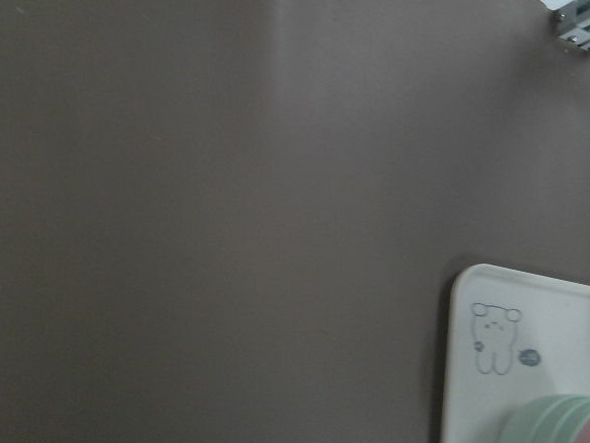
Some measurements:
distance camera the spot at 450,109
Use centimetres. Roughly is fine.
Answer:
approx. 44 centimeters
does the spot at 268,373 exceed 20 centimeters in distance from the camera
Answer:
yes
The spot at 578,21 is how far from the camera? Use centimetres. Roughly is fine.
Answer:
approx. 49 centimeters
At what distance from the camera does the spot at 344,347 appear? Use centimetres. Roughly is fine.
Answer:
approx. 38 centimeters
